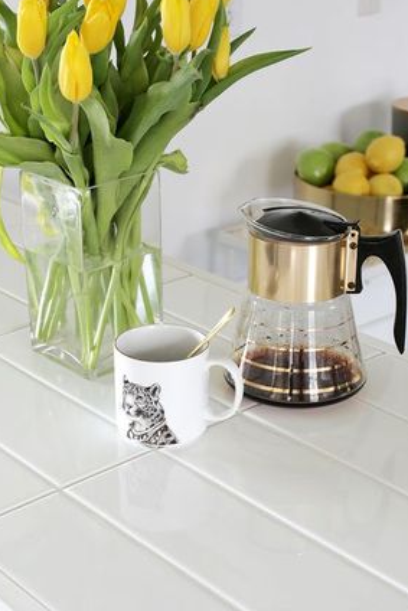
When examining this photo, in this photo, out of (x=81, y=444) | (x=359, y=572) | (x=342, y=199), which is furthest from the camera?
(x=342, y=199)

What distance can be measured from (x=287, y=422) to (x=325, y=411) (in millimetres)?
45

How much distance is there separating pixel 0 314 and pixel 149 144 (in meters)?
0.34

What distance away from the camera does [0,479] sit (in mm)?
1007

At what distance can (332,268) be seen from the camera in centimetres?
108

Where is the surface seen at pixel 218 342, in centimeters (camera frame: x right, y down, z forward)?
(2, 4, 129)

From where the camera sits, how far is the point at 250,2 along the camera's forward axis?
2358mm

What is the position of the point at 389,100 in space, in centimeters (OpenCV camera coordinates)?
(44, -48, 274)

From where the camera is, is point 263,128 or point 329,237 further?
point 263,128

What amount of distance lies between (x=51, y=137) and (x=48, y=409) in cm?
27

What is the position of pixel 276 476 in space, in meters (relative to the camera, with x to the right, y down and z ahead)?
(0.06, 0.15, 1.02)

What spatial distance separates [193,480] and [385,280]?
1.82 metres

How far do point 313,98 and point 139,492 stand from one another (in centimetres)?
173

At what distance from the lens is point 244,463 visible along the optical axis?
104cm

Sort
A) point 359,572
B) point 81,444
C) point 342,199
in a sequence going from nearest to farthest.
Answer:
1. point 359,572
2. point 81,444
3. point 342,199

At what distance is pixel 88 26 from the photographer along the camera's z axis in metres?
1.01

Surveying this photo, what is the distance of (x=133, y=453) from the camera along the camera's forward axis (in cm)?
106

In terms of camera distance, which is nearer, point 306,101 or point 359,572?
point 359,572

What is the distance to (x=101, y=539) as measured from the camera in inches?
36.3

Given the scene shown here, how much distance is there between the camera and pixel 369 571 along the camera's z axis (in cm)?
88

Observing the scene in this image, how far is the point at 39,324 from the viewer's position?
4.06 ft

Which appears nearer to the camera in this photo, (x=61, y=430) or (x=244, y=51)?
(x=61, y=430)

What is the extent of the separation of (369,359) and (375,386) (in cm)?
8
